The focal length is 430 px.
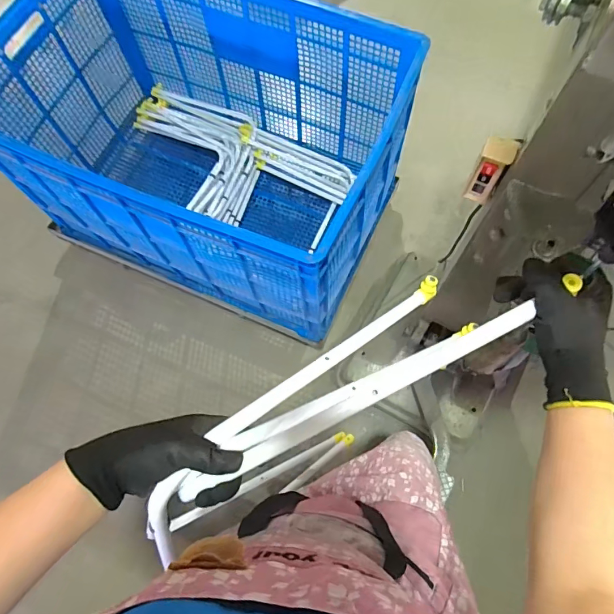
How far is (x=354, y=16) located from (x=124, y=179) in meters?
1.09

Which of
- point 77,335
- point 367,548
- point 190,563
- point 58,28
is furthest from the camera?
point 77,335

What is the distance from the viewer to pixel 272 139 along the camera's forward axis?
5.146ft

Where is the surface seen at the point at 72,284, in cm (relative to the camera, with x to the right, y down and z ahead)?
(-84.0, -7.3, 156.2)

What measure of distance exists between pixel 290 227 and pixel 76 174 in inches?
27.59

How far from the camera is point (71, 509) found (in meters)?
0.34

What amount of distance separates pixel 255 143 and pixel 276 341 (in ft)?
2.32

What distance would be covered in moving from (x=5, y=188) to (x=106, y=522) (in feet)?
4.82

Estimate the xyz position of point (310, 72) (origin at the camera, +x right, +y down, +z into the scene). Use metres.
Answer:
(0.012, -0.692, 1.336)

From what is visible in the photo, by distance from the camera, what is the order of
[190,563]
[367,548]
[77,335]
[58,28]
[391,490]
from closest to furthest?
[190,563] → [367,548] → [391,490] → [58,28] → [77,335]

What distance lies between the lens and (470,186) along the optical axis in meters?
0.74

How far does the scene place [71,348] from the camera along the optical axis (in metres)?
1.48

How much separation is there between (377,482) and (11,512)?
1.570 feet

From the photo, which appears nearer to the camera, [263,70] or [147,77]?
[263,70]

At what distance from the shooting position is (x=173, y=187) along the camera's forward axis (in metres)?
1.66

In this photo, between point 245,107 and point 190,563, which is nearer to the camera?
point 190,563

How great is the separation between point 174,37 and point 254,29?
0.32m

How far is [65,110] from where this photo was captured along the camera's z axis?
141.3 centimetres

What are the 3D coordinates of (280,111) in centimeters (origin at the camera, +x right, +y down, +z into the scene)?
(-9.1, -65.9, 152.4)

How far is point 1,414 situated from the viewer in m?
1.49

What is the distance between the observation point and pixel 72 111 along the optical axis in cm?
144.0

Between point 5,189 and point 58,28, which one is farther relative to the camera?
point 5,189

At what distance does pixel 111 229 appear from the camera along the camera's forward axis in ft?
4.19
